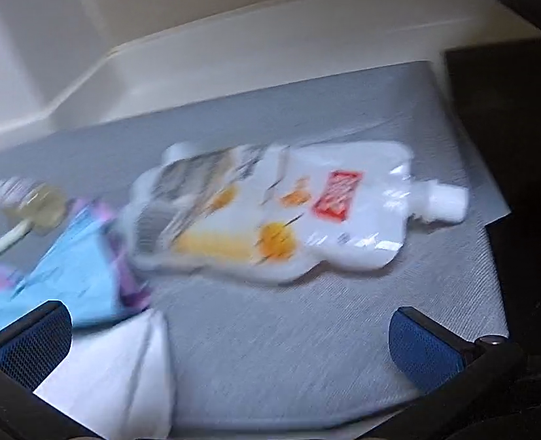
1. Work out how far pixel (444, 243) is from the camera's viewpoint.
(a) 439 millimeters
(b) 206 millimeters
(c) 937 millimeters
b
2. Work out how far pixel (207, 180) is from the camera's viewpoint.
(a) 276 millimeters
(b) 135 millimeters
a
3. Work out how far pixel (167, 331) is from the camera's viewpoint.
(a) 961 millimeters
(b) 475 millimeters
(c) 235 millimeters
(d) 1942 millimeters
c
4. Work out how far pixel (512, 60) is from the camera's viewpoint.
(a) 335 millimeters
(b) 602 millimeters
a
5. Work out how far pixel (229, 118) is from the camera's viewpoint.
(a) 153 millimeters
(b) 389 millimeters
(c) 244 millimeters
b
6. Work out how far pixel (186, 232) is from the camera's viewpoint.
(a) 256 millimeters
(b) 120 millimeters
a
